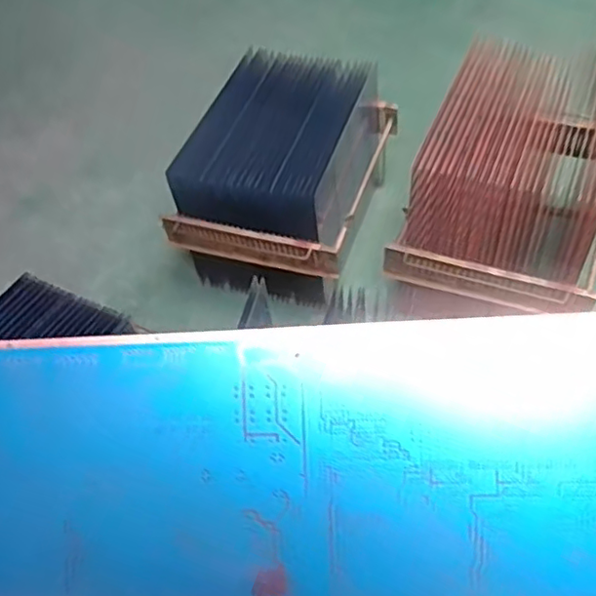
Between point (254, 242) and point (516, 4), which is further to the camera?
point (516, 4)

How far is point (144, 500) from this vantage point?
369mm

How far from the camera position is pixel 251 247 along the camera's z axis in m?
1.270

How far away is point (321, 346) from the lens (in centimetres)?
35.9

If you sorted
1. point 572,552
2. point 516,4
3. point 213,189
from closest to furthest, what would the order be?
point 572,552, point 213,189, point 516,4

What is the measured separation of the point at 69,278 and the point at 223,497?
1237mm

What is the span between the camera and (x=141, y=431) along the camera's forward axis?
14.76 inches

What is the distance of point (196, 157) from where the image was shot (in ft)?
4.100

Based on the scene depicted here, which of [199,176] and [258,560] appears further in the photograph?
[199,176]

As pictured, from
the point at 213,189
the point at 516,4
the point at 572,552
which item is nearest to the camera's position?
the point at 572,552

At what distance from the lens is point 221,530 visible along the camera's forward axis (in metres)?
0.356

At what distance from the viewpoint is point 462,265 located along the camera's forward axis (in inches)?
44.54

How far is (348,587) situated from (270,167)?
3.173 ft

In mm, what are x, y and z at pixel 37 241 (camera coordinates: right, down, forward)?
(-686, -142, 1627)

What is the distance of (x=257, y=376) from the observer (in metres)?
0.364

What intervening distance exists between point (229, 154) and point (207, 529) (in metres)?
0.981

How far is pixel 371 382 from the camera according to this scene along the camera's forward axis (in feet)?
1.150

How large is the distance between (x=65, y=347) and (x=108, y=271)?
3.794 feet

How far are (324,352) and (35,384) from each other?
0.187m

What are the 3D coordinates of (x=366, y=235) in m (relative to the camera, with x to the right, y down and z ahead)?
(0.175, -0.153, 1.559)

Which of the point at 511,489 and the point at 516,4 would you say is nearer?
the point at 511,489

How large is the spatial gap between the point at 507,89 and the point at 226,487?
1053 mm

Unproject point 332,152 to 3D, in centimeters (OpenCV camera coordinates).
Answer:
(6.7, -27.8, 121.4)
